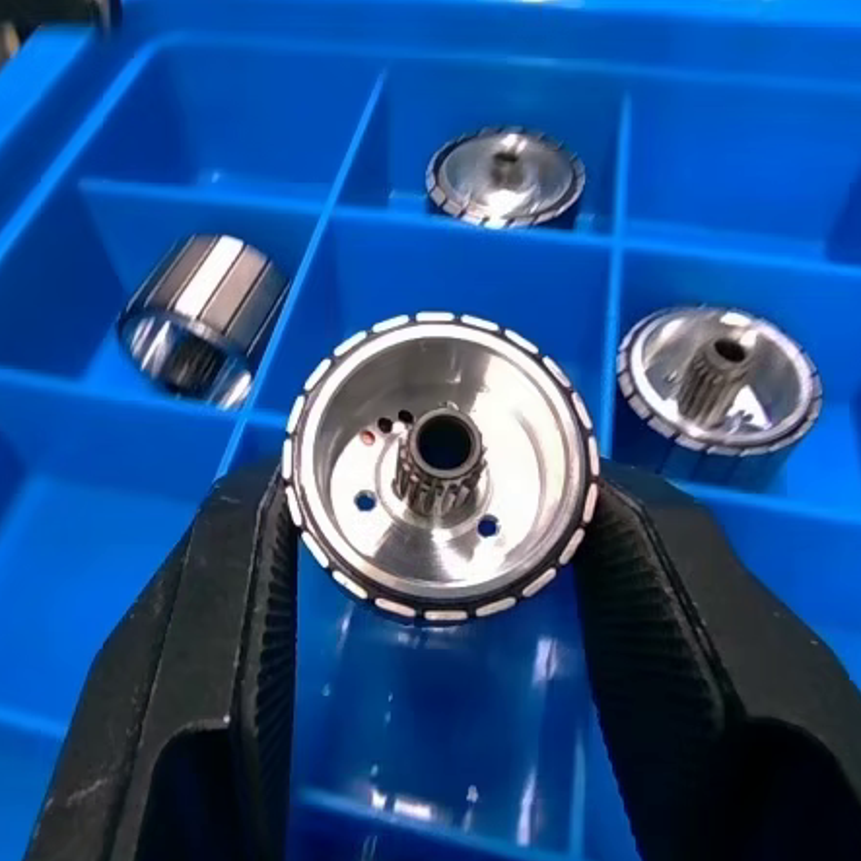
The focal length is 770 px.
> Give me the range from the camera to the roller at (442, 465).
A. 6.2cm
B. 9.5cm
B
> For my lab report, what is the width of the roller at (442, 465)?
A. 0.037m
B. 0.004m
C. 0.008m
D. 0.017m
A
